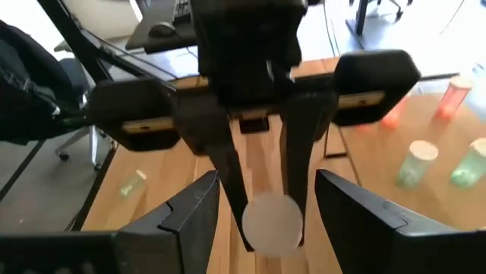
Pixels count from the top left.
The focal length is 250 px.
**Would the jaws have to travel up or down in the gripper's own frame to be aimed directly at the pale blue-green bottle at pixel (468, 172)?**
down

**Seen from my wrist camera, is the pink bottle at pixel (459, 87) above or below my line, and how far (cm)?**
up: 0.2cm

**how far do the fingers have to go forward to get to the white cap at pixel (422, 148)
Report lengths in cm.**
15.2cm

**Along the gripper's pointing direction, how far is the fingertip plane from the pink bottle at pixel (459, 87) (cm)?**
23.6cm

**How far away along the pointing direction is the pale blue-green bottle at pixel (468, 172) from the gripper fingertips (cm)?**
15.4cm

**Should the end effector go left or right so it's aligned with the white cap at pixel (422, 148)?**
right

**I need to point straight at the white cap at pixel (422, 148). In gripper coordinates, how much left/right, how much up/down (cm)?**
right: 18.2cm, down: 5.1cm

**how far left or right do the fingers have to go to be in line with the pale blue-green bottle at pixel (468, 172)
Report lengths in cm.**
right: 24.4cm

